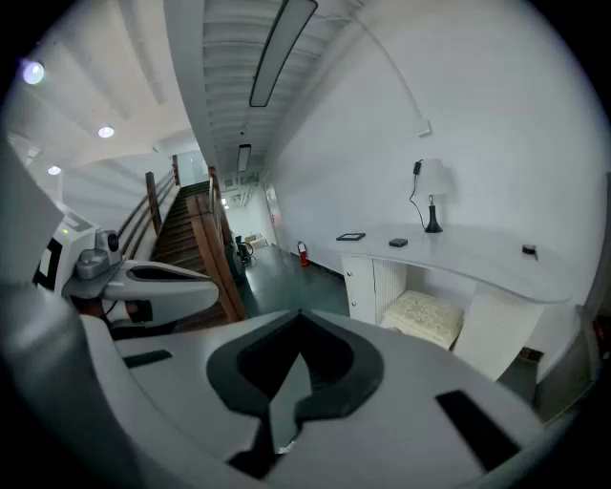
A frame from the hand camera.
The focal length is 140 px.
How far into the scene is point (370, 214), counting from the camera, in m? 1.169 m
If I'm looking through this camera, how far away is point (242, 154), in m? 2.448 m
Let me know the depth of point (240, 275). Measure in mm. 2423 mm
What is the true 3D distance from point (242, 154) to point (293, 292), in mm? 2669 mm
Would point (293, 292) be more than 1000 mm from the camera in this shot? yes
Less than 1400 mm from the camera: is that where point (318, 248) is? no
